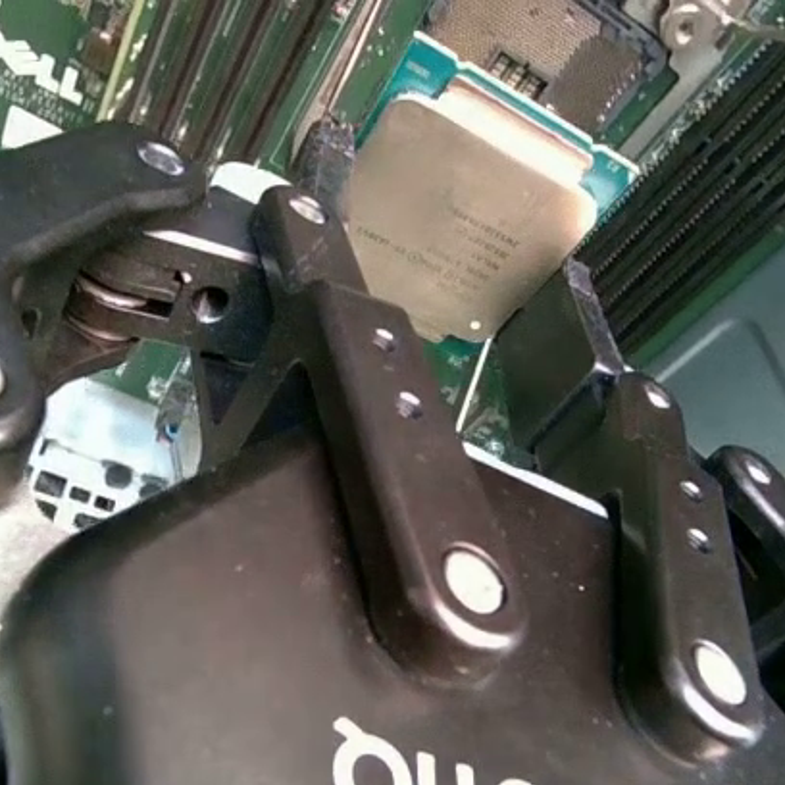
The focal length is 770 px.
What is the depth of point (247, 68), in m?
0.175
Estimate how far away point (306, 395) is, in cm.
8.4
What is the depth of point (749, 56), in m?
0.172
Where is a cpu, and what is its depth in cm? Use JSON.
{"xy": [487, 202], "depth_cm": 12.6}
